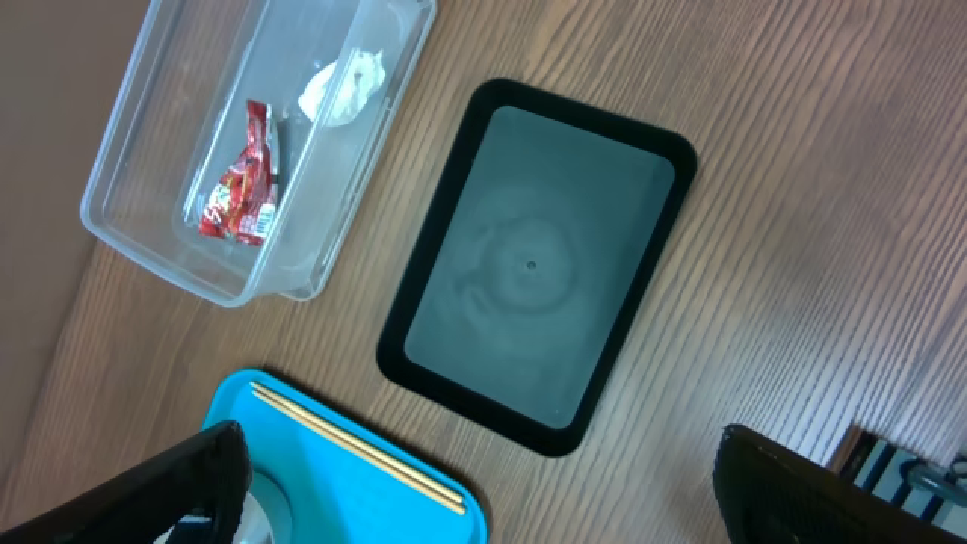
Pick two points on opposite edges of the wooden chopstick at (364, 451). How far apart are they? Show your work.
Physical span ≈ 23.9 cm
Edges: (252, 390), (464, 506)
Apparent span = sqrt((464 - 252)^2 + (506 - 390)^2) = 242 px
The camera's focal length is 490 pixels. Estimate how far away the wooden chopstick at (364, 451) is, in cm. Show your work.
Distance = focal length * physical span / apparent span = 490 * 23.9 / 242 = 48.4 cm
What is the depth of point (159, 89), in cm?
41.7
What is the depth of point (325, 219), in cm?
45.1
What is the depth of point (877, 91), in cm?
36.9
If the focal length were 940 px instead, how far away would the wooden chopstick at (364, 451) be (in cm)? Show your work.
Distance = focal length * physical span / apparent span = 940 * 23.9 / 242 = 92.8 cm
